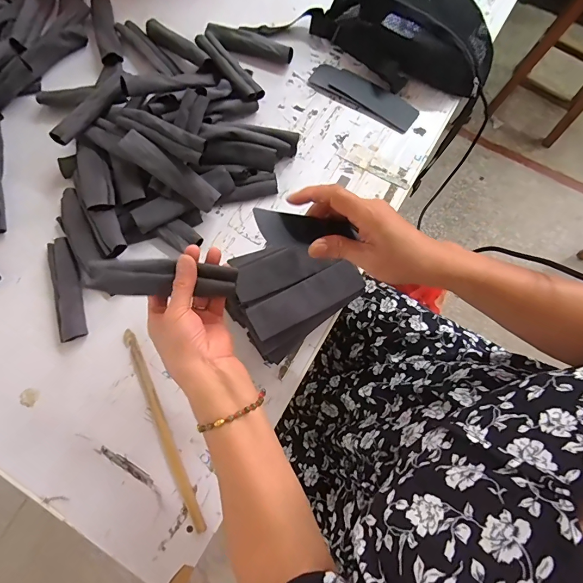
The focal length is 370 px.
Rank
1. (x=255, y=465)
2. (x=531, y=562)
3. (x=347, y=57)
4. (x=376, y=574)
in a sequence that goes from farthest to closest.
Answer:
(x=347, y=57)
(x=255, y=465)
(x=376, y=574)
(x=531, y=562)

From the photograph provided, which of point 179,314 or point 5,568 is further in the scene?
point 5,568

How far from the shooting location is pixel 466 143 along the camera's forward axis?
1456 mm

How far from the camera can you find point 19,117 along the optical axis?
59.3 cm

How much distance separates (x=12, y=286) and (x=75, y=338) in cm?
13.0

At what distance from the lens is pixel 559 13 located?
1657 millimetres

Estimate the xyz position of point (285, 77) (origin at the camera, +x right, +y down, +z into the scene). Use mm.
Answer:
(-11, -363, 622)

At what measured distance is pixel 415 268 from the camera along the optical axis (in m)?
0.341

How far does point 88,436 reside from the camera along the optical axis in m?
0.477

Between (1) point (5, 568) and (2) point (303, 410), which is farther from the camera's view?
(1) point (5, 568)

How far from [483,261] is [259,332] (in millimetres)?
259

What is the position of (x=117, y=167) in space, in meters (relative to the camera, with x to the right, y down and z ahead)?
(-0.255, -0.182, 0.536)

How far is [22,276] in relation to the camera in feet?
1.740

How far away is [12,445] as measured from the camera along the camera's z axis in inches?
18.63

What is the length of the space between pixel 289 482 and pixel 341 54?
652mm

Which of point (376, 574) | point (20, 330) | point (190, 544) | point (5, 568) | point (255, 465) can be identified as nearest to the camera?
point (376, 574)

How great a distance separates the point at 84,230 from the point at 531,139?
1.680 metres

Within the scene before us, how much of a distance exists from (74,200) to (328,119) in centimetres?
41.2

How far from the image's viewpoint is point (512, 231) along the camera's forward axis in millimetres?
1401

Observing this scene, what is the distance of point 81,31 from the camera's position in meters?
0.612

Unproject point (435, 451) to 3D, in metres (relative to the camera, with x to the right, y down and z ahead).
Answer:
(0.118, 0.131, 0.300)

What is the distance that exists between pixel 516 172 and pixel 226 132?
4.381 ft
